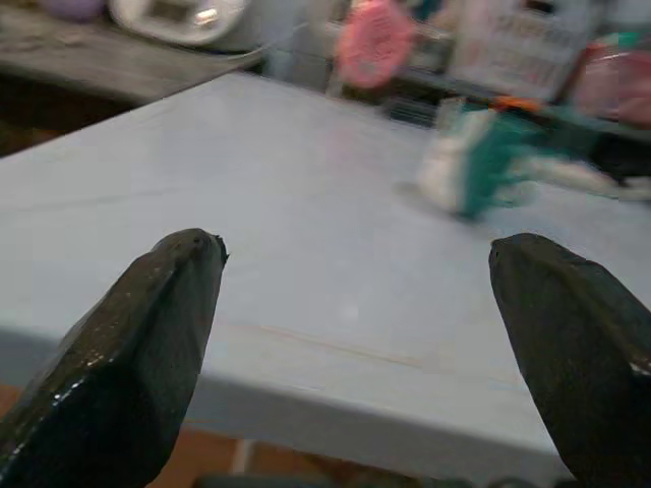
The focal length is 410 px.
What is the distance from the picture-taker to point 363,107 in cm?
79.6

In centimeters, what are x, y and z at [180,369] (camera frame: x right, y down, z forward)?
(-2.6, 2.4, 7.3)

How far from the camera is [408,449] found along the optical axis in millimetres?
178

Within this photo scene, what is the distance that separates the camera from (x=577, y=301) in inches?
2.72

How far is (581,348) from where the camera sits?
0.068 metres

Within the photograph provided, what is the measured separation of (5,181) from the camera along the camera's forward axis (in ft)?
0.883

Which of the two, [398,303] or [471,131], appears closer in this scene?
[398,303]

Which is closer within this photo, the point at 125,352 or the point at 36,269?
the point at 125,352

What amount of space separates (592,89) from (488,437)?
83.0cm

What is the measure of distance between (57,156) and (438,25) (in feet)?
2.766

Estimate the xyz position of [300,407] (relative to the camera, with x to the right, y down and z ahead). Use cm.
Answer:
(-1.1, 7.2, 17.4)

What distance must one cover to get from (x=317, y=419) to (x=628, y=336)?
0.139 metres

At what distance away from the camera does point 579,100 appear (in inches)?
31.37

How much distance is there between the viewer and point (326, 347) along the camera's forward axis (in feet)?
0.671

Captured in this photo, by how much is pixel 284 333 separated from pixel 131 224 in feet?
0.425

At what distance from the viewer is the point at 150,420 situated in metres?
0.064

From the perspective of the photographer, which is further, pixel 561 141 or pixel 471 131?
pixel 561 141

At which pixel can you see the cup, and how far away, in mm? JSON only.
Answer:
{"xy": [474, 168], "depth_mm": 358}
